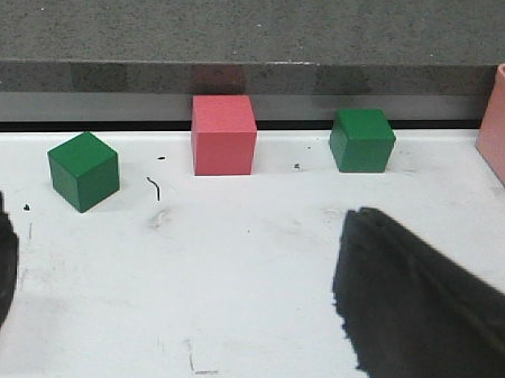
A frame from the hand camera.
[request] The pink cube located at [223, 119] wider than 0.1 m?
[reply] No
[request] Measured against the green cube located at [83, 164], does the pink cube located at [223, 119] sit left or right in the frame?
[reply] Right
